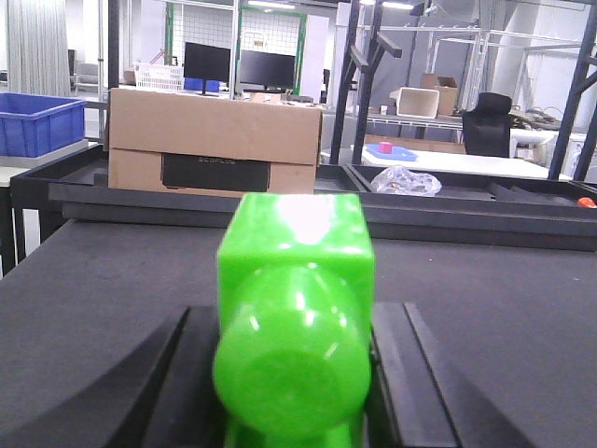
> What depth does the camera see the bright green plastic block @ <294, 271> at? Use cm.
Along the camera's viewing axis, the bright green plastic block @ <294, 271> is 9.1 centimetres out.
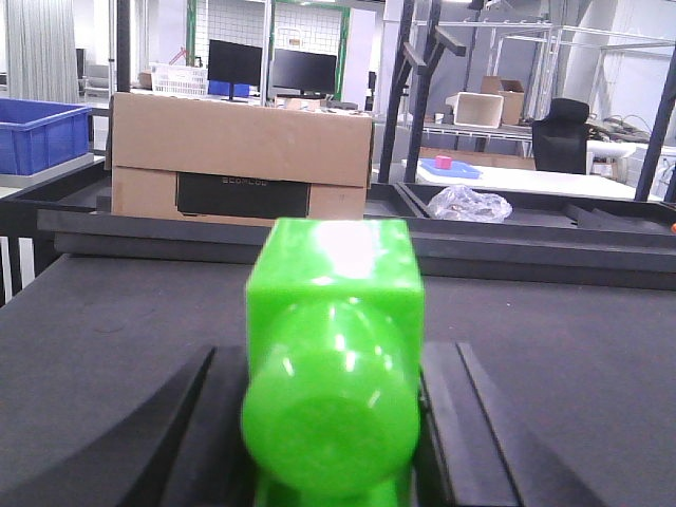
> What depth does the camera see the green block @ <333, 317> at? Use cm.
Along the camera's viewing axis, the green block @ <333, 317> is 9.0 centimetres out.
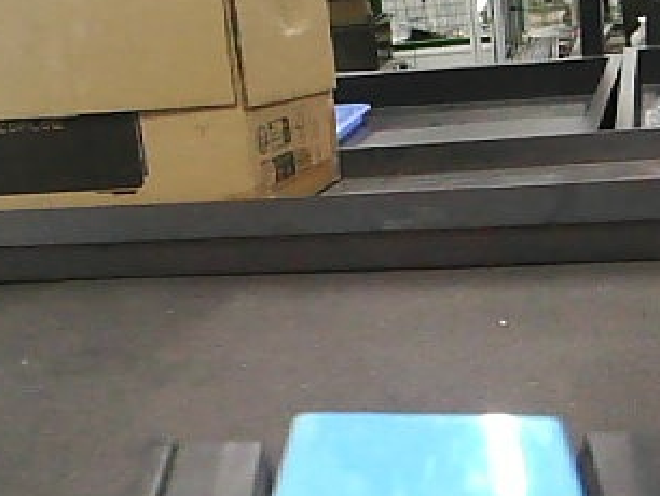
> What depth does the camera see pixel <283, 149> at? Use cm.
Along the camera's viewing axis, pixel <283, 149> is 107.3 centimetres out.
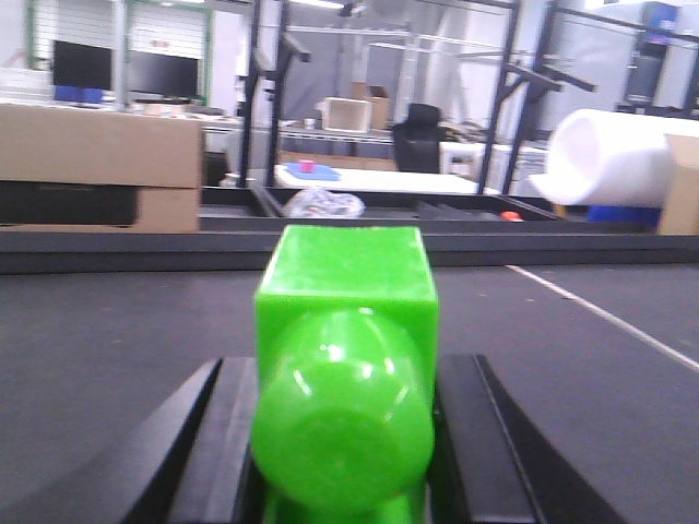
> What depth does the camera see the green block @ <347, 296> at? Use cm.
Along the camera's viewing axis, the green block @ <347, 296> is 10.2 centimetres out.
